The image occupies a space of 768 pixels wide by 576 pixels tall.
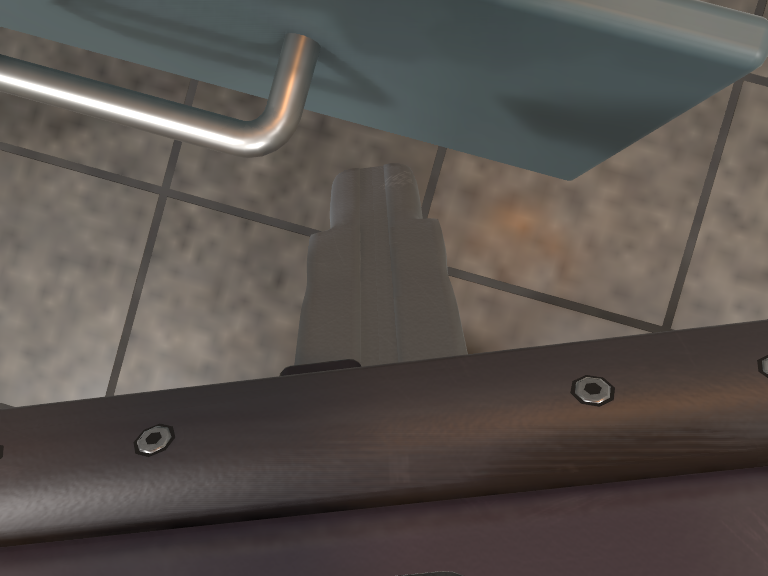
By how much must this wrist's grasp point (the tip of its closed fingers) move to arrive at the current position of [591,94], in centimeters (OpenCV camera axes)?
(6.1, -3.3, 2.0)

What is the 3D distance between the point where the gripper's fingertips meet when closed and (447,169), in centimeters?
60.7

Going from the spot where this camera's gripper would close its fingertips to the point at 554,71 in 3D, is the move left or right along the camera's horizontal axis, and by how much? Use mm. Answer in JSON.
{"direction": "right", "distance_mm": 48}

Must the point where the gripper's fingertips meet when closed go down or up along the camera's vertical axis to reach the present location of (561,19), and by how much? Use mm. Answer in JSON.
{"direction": "up", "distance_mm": 38}

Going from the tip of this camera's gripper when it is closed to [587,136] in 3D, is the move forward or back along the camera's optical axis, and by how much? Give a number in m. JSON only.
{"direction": "forward", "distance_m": 0.062}

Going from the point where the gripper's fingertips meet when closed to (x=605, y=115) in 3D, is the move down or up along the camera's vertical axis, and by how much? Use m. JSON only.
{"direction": "up", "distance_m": 0.031}

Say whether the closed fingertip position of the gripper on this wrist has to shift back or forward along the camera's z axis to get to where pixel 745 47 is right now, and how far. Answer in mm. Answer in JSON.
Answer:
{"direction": "back", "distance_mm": 24}

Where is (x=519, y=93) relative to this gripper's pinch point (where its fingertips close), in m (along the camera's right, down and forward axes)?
(0.044, -0.039, 0.037)

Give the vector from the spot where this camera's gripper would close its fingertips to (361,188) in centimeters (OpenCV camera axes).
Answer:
(-0.3, -0.1, -1.5)

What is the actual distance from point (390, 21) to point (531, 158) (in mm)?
127

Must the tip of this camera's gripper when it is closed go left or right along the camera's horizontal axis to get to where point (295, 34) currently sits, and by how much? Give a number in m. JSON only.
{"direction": "left", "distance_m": 0.026}

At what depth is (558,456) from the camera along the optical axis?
6.5 centimetres

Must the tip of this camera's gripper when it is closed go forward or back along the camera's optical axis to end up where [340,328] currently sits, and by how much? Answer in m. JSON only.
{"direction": "back", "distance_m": 0.057}

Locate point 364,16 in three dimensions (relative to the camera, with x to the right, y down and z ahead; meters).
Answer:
(-0.005, -0.074, 0.172)

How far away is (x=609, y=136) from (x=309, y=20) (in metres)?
0.11

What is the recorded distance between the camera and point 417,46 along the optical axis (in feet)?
0.60

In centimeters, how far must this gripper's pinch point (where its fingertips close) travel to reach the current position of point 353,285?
5.2

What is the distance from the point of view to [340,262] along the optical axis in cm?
12.2

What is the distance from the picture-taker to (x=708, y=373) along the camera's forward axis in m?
0.07

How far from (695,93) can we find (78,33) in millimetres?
256
